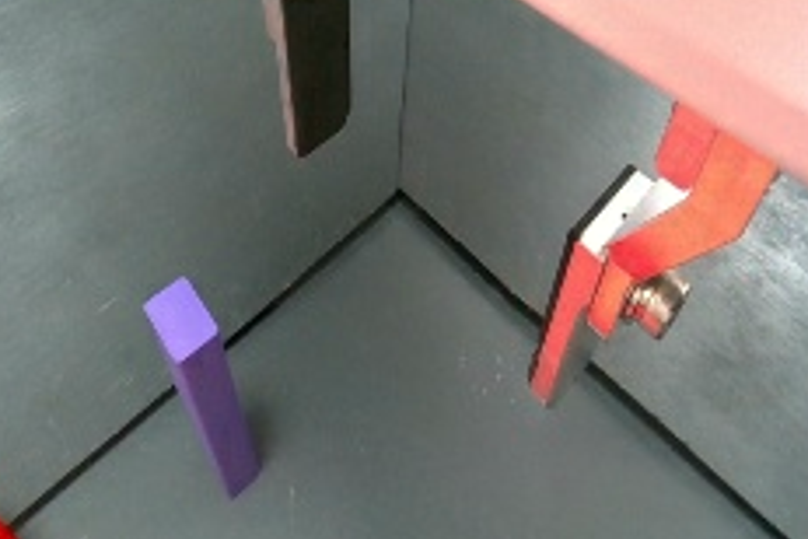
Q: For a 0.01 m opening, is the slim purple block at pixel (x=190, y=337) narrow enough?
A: No.
